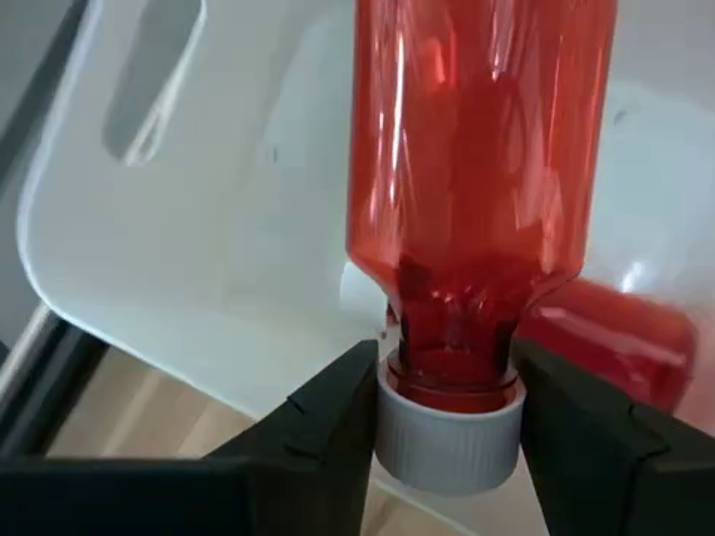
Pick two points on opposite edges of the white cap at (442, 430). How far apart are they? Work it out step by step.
True size ~ 2.6 cm
Endpoints: (377, 422), (519, 441)
Size in the image = sqrt((519 - 377)**2 + (441 - 422)**2) = 143 px
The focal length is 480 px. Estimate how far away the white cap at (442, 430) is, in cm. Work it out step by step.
Depth = focal length * true size / size in the image = 480 * 2.6 / 143 = 8.7 cm
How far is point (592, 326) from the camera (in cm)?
15.0
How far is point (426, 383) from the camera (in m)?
0.086
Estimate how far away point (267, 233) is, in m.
0.194
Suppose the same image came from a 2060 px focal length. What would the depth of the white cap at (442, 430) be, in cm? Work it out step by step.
Depth = focal length * true size / size in the image = 2060 * 2.6 / 143 = 37.5 cm
